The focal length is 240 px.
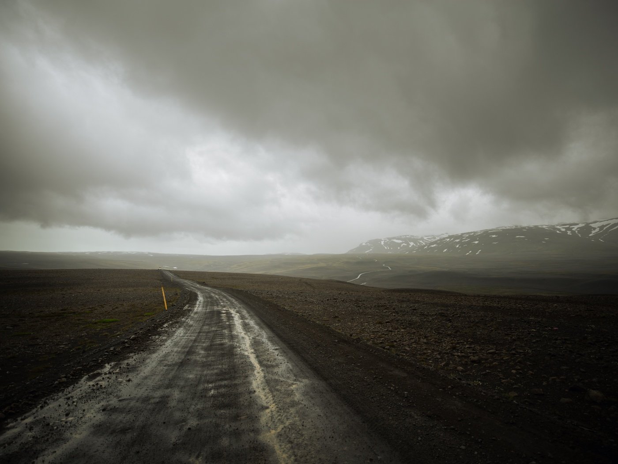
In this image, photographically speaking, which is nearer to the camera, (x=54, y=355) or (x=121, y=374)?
(x=121, y=374)

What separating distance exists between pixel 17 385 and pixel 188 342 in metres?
4.94

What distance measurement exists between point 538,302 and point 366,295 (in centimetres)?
1496

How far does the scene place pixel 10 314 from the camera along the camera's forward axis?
1698cm

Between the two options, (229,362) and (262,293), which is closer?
(229,362)

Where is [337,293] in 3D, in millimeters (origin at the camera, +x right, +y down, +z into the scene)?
(3644, 8005, 31516)

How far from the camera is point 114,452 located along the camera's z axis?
3.99 metres

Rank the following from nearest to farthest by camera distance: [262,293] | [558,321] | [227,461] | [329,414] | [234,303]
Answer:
[227,461] → [329,414] → [558,321] → [234,303] → [262,293]

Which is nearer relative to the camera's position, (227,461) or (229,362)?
(227,461)

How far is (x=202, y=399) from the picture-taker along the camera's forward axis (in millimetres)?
5797

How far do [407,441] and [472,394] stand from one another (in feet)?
10.2

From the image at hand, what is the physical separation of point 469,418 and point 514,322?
1047 cm

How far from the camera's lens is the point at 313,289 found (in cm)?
4062

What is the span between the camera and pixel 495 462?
160 inches

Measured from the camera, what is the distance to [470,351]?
927 cm

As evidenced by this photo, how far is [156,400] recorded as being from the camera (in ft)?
18.8

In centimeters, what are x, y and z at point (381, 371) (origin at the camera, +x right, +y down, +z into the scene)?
(227, 439, 762)

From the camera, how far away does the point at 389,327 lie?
13539 millimetres

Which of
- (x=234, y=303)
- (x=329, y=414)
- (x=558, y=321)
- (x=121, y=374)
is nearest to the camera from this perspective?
(x=329, y=414)

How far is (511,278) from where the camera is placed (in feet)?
251

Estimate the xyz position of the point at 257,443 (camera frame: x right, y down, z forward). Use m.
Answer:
(-0.89, 3.67, 4.21)

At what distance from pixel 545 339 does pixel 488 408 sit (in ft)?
23.5

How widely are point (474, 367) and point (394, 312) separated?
9.68 metres
